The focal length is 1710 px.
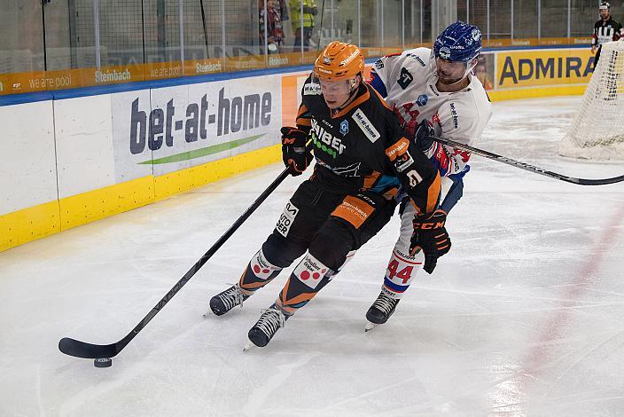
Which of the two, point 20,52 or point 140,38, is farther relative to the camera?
point 140,38

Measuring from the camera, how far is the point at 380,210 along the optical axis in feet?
20.5

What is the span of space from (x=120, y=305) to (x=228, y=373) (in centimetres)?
167

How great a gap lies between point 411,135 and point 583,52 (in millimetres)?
22320

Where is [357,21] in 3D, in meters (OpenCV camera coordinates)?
(0.54, -2.20, 20.16)

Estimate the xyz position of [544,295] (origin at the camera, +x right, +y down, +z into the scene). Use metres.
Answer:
(1.02, 0.38, 7.47)

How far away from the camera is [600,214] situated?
425 inches

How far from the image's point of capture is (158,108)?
11703 mm

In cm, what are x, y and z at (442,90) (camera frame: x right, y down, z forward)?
(49, -44, 635)

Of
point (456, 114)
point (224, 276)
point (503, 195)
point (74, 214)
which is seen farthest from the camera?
point (503, 195)

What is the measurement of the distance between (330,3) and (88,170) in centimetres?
888

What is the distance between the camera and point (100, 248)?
359 inches

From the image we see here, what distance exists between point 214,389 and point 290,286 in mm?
739

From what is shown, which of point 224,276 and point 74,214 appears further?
point 74,214

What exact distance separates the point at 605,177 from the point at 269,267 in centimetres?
711

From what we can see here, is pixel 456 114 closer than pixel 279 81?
Yes

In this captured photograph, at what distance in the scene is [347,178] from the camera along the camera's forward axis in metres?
6.32

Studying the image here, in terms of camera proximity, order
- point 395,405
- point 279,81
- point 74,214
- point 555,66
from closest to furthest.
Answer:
1. point 395,405
2. point 74,214
3. point 279,81
4. point 555,66

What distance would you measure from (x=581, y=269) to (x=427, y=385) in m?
3.00

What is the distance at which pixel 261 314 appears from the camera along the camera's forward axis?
6309 mm

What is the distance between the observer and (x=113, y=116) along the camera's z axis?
1067 cm

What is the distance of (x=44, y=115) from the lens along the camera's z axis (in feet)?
31.0

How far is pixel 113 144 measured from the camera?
419 inches
